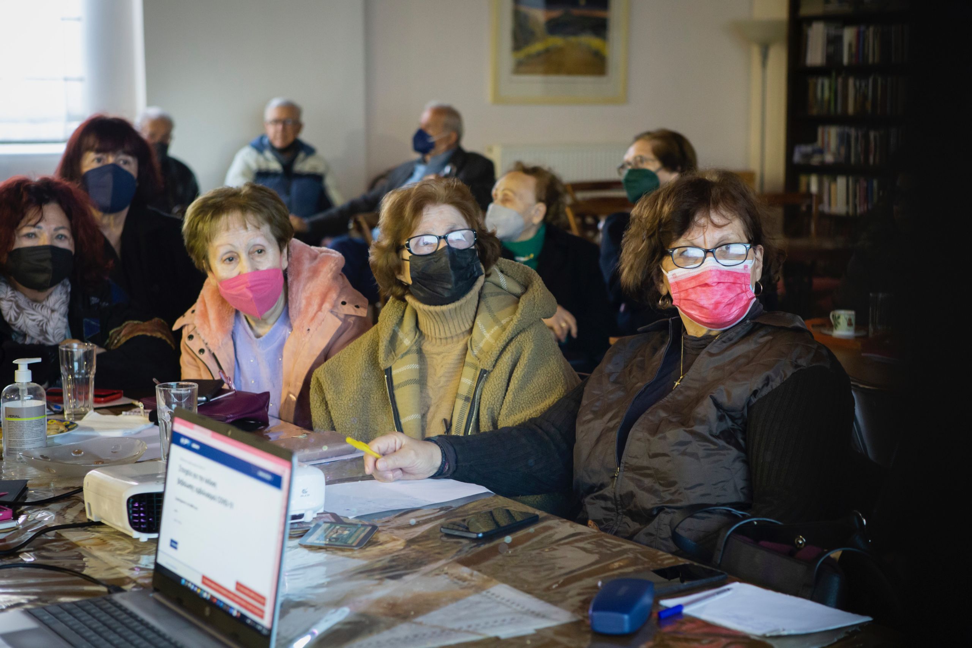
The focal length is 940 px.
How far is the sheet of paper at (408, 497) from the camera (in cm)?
157.0
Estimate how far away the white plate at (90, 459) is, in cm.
180.1
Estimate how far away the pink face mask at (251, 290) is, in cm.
235.7
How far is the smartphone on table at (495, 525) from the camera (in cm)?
139.5
